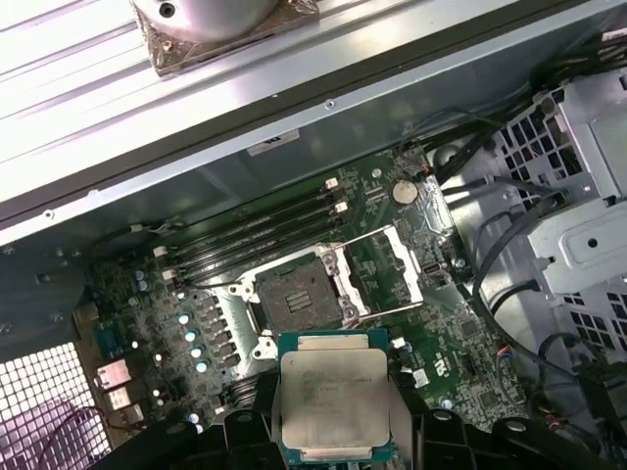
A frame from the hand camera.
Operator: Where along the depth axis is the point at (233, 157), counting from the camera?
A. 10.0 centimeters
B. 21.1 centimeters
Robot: B.
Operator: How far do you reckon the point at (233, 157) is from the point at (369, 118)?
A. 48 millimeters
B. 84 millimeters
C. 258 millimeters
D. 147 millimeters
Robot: B.
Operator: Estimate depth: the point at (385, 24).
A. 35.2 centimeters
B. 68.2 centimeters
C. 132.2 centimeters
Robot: A.
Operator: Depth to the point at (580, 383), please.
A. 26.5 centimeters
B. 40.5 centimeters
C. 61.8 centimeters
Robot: A.
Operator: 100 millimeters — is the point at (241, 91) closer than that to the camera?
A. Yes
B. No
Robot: B.
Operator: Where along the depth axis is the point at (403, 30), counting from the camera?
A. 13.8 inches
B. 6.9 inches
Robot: A.
